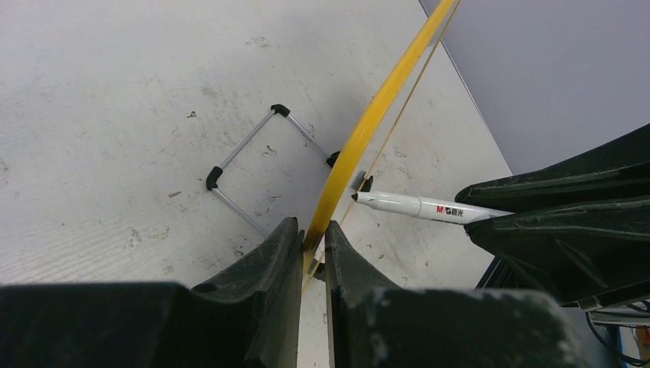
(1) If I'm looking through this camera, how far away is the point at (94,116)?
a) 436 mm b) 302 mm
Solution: b
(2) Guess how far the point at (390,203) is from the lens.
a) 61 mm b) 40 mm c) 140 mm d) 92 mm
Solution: c
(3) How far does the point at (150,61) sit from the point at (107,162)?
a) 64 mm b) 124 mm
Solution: b
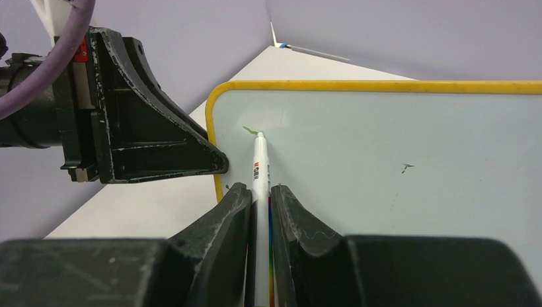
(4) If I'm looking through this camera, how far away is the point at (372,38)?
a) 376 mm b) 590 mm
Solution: b
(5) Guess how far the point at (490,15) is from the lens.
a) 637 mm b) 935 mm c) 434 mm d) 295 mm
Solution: c
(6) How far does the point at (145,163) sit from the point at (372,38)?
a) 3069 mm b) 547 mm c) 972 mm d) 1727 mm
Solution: b
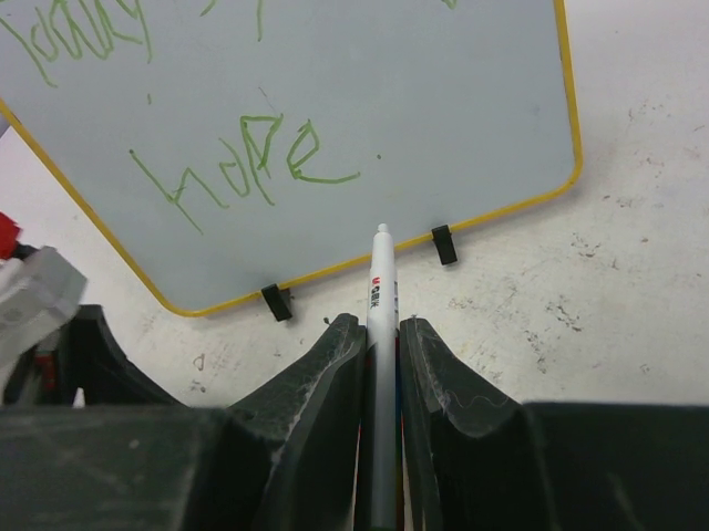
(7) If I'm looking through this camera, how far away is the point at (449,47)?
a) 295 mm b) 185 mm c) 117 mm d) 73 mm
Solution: a
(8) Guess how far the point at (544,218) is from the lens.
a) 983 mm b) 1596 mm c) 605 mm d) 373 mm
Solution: d
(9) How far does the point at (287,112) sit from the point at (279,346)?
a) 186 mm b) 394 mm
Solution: a
